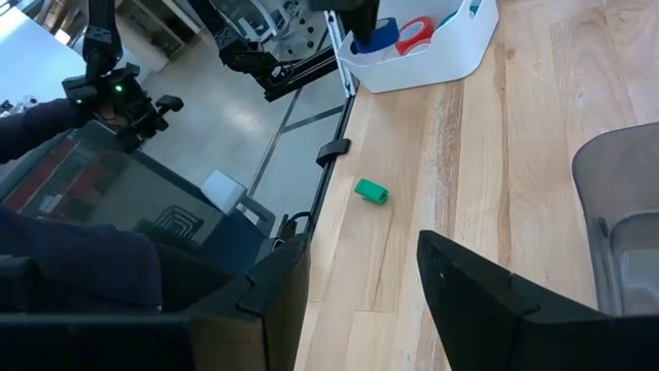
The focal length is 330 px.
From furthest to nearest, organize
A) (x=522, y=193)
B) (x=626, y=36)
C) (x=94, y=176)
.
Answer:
(x=94, y=176)
(x=626, y=36)
(x=522, y=193)

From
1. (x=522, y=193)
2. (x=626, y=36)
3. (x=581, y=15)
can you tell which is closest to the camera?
(x=522, y=193)

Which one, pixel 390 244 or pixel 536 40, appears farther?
pixel 536 40

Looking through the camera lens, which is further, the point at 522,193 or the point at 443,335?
the point at 522,193

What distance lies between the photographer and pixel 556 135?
299 millimetres

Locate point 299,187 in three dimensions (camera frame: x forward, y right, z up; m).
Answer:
(2.058, -0.193, 0.005)

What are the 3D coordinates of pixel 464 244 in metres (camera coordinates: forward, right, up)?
(0.295, 0.119, -0.050)

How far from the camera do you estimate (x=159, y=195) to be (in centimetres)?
125.6

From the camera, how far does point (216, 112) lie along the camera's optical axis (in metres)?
3.632

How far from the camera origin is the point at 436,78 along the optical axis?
439 millimetres

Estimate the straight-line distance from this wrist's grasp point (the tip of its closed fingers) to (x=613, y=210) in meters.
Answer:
0.213

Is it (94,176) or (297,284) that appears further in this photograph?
(94,176)

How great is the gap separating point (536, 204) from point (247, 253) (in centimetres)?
114.8

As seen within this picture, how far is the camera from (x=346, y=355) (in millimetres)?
306

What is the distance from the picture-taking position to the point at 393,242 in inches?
13.54

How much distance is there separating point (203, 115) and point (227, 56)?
10.913ft

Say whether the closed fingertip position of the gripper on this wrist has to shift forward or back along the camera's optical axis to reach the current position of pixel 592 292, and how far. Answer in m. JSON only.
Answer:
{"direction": "forward", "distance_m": 0.112}

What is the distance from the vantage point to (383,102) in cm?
50.2

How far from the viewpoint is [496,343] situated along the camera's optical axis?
6.4 centimetres

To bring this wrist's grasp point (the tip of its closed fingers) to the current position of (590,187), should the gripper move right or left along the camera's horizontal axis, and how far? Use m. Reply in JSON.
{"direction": "right", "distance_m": 0.148}

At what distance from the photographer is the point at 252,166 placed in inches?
101.51

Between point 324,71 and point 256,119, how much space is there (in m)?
2.481

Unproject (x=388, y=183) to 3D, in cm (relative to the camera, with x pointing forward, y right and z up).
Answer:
(39.8, 6.9, 0.5)

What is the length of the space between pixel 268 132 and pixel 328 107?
25.45 inches

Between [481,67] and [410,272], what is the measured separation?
0.273 m

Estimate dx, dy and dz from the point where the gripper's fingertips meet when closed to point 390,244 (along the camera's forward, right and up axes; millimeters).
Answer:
(237, 52, -40)

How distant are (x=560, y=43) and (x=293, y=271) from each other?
415mm
